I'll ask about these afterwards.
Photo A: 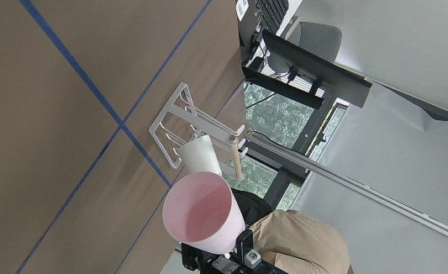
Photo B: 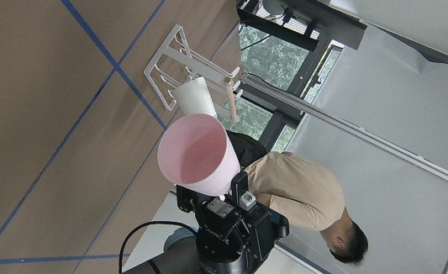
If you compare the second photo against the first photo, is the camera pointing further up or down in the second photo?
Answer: down
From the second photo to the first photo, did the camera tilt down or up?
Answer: up
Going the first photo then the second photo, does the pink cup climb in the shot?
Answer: yes
